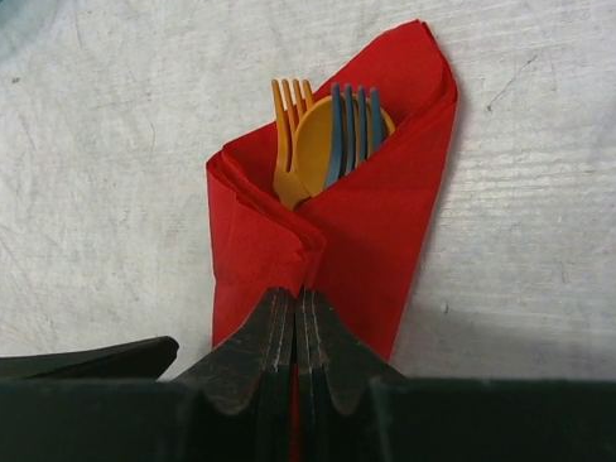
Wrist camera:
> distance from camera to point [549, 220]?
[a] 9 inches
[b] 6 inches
[b]
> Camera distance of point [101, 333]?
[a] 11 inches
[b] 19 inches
[a]
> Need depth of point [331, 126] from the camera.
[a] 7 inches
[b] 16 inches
[a]
